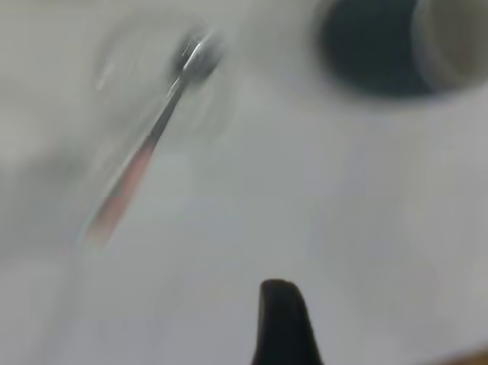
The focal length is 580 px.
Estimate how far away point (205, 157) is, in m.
0.378
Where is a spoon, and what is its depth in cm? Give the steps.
Position in the image: (195, 61)
Edge pixels: (88, 230), (212, 34)
Span in the image = sqrt((212 - 88)^2 + (230 - 34)^2) = 232 px
True span: about 14.7 cm
Distance from the camera = focal length * true span / span in the image = 580 * 14.7 / 232 = 36.8 cm
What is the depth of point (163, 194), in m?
0.368
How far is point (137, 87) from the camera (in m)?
0.356
